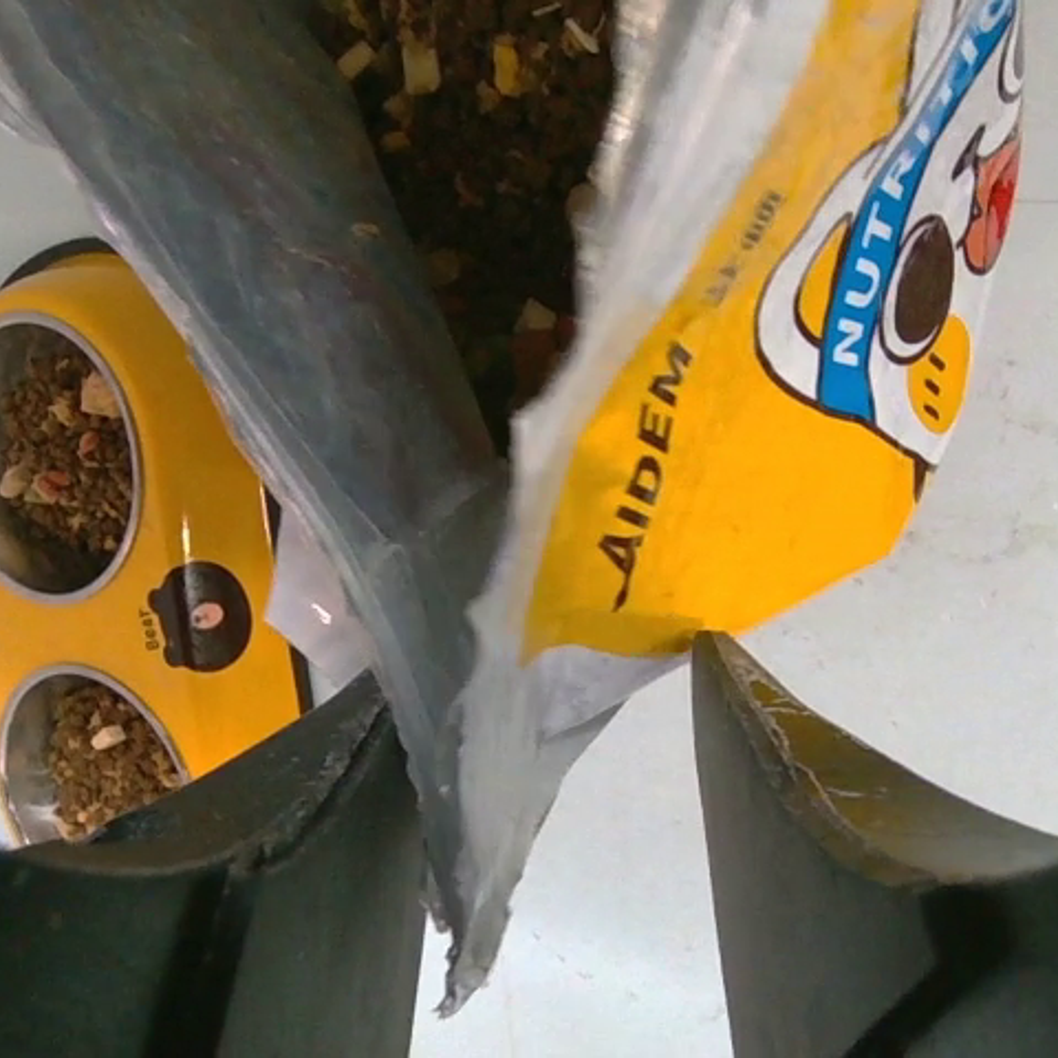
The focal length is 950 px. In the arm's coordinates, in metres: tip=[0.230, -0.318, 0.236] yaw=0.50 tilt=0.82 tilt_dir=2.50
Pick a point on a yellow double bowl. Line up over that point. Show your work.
Yellow double bowl: at (120, 627)
Spot straight below the gripper: (819, 496)
Error right in the image ≈ -0.314 m
Error up in the image ≈ -0.071 m
Image right, in the arm's axes = (cos(yaw), sin(yaw)) = (cos(0.50), sin(0.50)) = (0.878, 0.479)
Image up, in the arm's axes = (-sin(yaw), cos(yaw)) = (-0.479, 0.878)
Move = error right × image right + error up × image up = -0.314 × (0.878, 0.479) + (-0.071) × (-0.479, 0.878) = (-0.242, -0.213) m
Target = tip + move = (0.230, -0.318) + (-0.242, -0.213) = (-0.012, -0.531) m
Length of the move = √((-0.242)² + (-0.213)²) = 0.322 m
Lined up before the move (within 0.02 m)? 0.322 ≥ 0.02, so no
